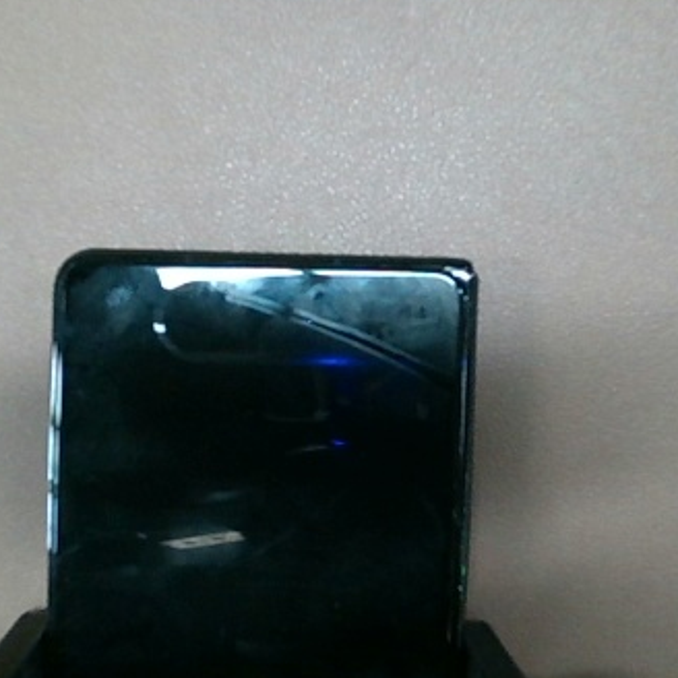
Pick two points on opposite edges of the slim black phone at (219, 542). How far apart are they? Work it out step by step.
Actual span ≈ 7.1 cm
Edges: (47, 537), (469, 550)
Span in pixels = √((469 − 47)² + (550 − 537)²) = 422 px
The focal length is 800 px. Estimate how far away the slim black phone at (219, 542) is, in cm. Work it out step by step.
Depth = focal length × actual span ÷ span in pixels = 800 × 7.1 ÷ 422 = 13.5 cm
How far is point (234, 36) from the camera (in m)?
0.140
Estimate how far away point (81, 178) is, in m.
0.143
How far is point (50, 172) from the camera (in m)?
0.143
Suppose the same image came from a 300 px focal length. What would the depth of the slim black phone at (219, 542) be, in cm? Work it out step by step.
Depth = focal length × actual span ÷ span in pixels = 300 × 7.1 ÷ 422 = 5.0 cm
